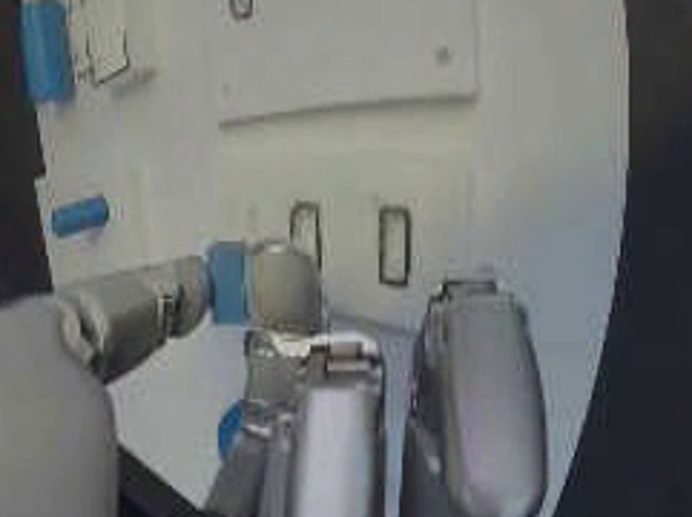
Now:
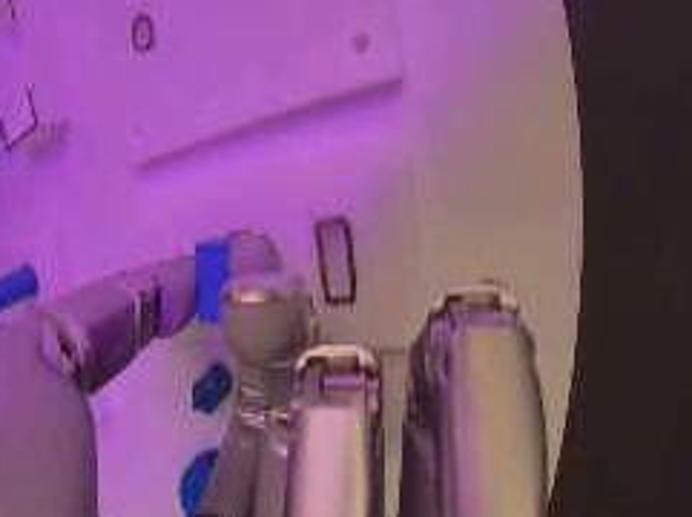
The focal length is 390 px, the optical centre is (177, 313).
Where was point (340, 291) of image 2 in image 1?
[395, 274]
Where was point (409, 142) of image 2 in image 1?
[475, 155]
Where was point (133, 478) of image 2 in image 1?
[177, 413]
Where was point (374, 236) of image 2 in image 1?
[434, 232]
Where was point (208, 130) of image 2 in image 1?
[295, 105]
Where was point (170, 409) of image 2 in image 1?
[224, 353]
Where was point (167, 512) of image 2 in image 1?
[205, 451]
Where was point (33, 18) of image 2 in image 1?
out of view
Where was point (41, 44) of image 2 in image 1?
out of view
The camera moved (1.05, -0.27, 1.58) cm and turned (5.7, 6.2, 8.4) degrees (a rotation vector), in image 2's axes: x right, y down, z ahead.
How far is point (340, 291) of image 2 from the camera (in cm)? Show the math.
Match in image 1: (395, 274)
Lens distortion: too large to triangulate
Depth by eye ≈ 12.6 cm
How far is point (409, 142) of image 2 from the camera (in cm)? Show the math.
Match in image 1: (475, 155)
Lens distortion: too large to triangulate
Depth by eye ≈ 10.0 cm
